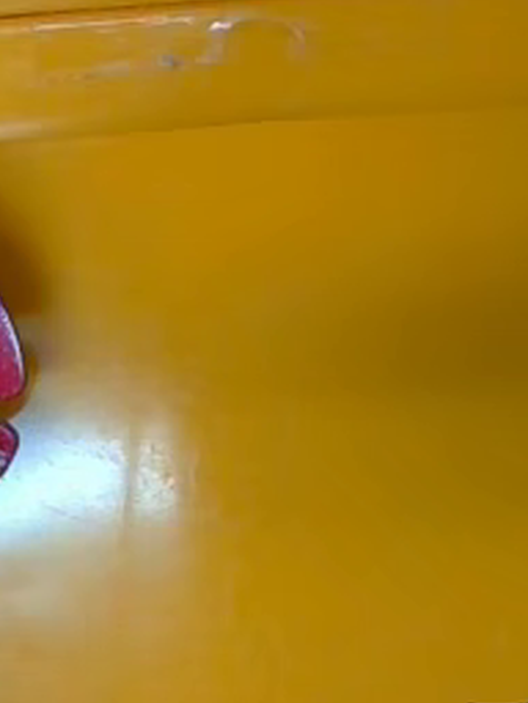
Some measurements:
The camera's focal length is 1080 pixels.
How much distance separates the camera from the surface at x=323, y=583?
25.2 centimetres.
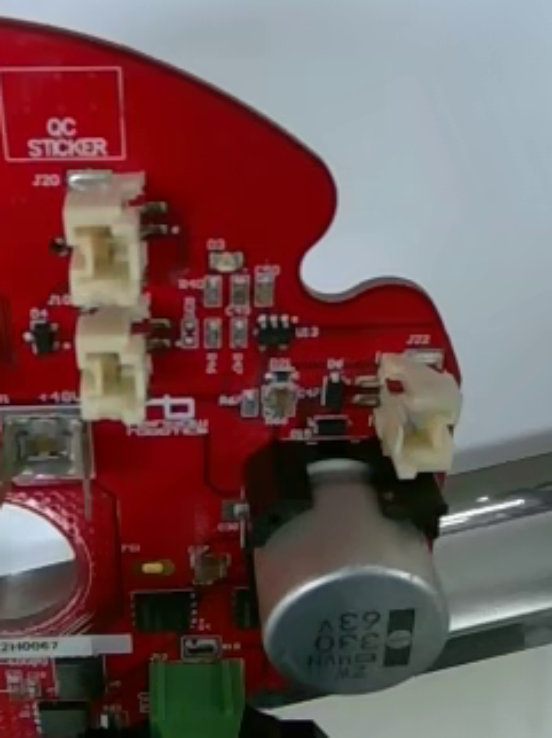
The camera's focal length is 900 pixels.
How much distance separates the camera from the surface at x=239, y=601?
11.0 centimetres.
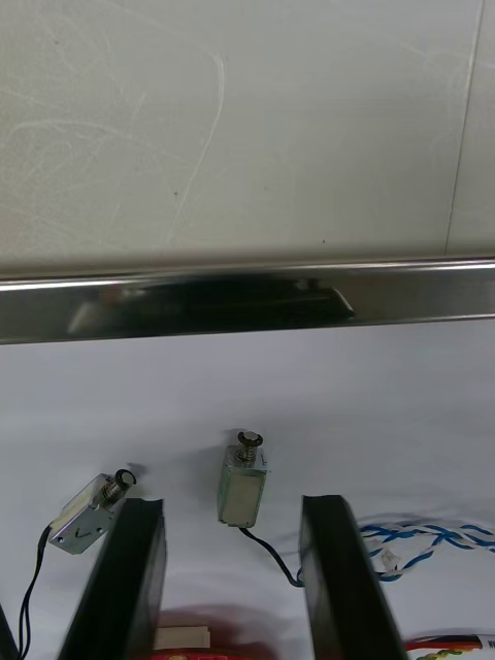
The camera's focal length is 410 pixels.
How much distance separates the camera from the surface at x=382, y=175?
9.4 centimetres.
